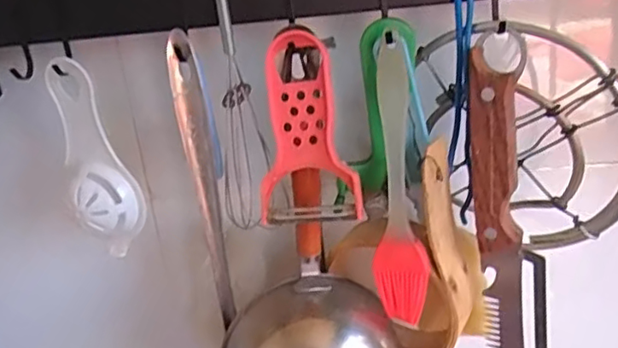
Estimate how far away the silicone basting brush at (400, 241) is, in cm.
32.4
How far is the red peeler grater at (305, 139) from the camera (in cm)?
30.9
